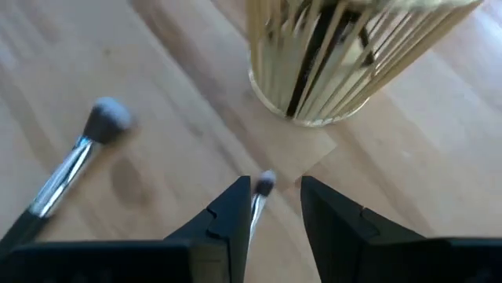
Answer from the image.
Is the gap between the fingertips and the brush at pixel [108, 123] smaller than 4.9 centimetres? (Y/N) N
